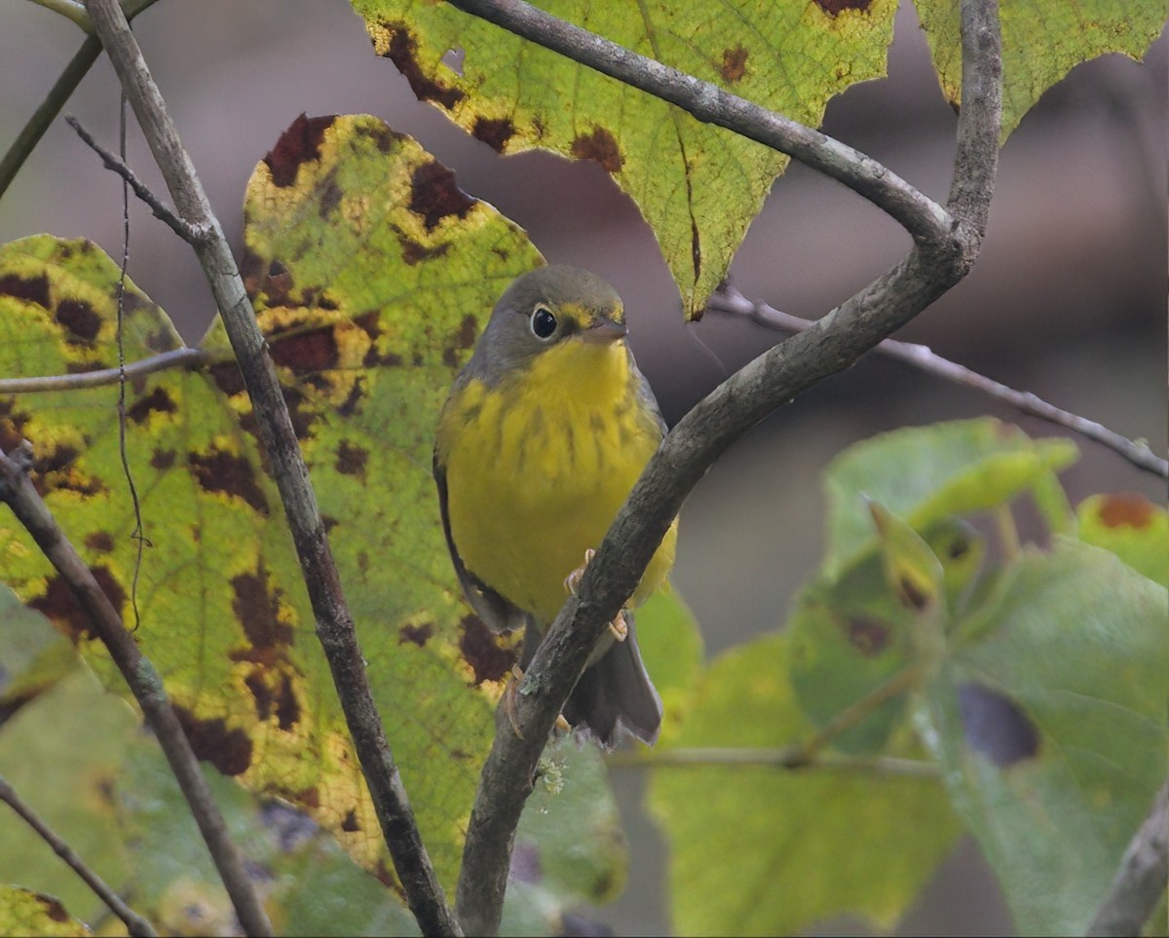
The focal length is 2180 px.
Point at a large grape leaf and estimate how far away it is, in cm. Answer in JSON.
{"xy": [787, 817], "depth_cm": 54.8}
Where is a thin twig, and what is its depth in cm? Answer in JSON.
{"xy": [771, 761], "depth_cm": 53.0}
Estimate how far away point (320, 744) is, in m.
0.41
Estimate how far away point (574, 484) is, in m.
0.52
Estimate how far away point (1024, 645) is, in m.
0.47
